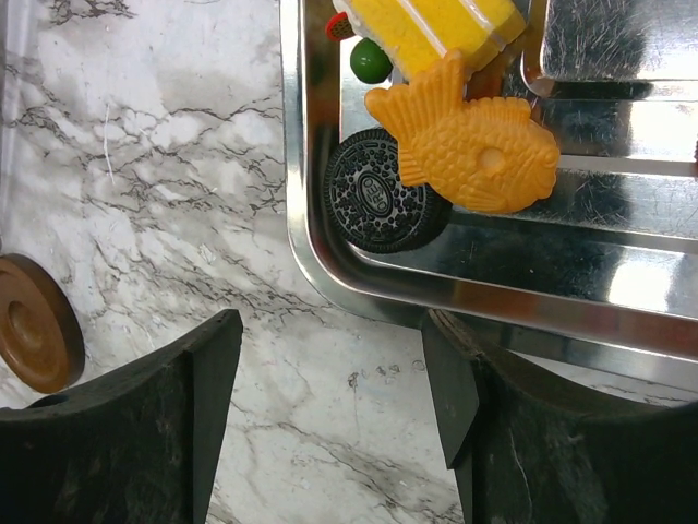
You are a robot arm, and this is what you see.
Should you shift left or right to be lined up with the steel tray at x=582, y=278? right
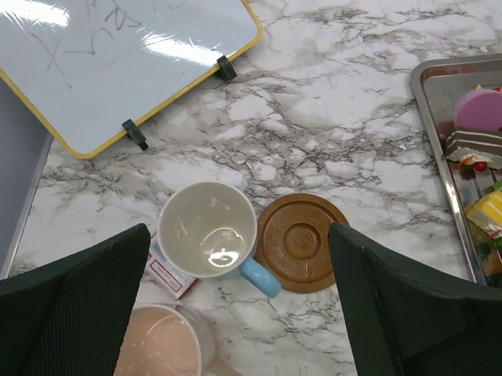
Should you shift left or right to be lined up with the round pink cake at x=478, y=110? right
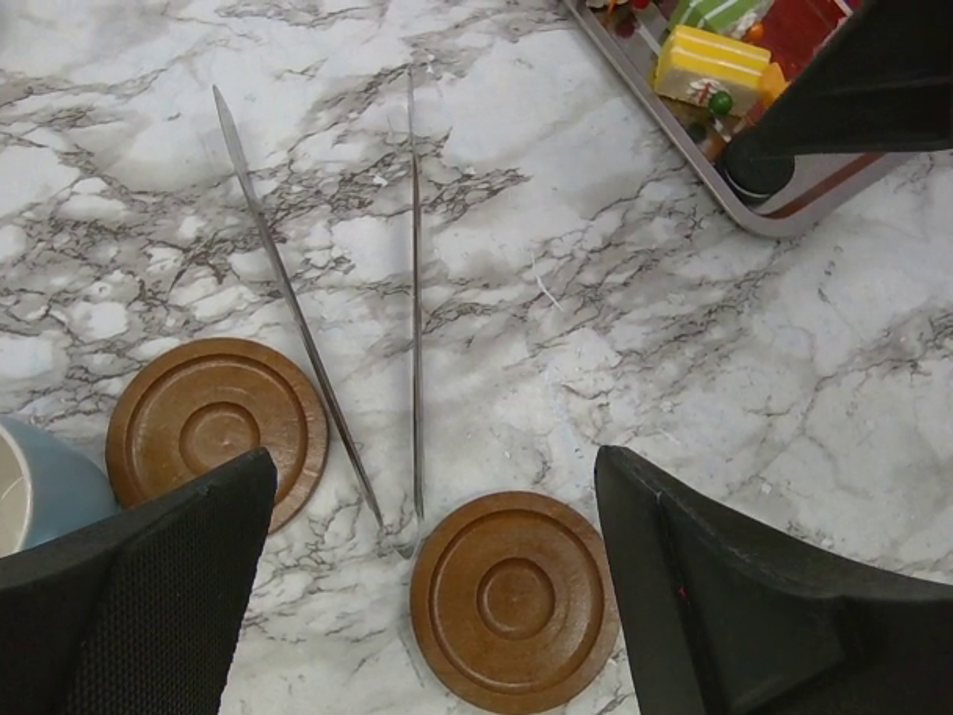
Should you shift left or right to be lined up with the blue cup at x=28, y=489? left
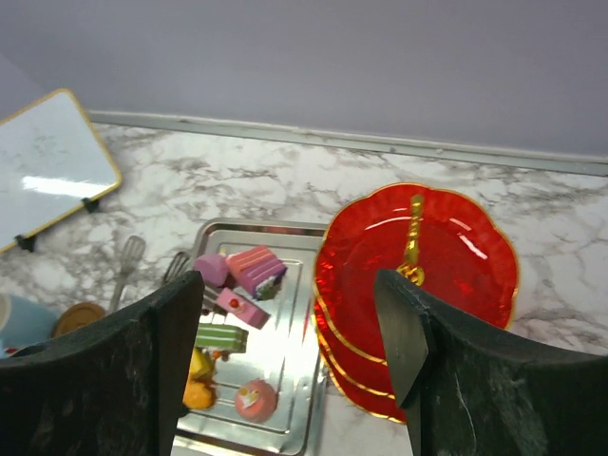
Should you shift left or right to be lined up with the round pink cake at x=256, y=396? left
